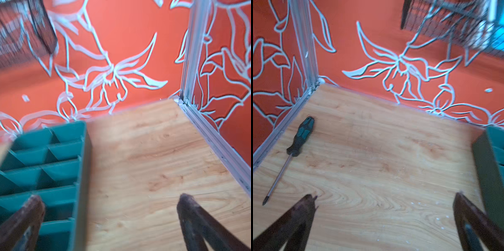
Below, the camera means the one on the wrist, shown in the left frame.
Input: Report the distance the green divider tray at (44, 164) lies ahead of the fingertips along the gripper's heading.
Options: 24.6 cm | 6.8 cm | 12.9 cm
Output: 24.6 cm
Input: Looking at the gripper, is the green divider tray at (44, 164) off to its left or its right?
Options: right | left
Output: left
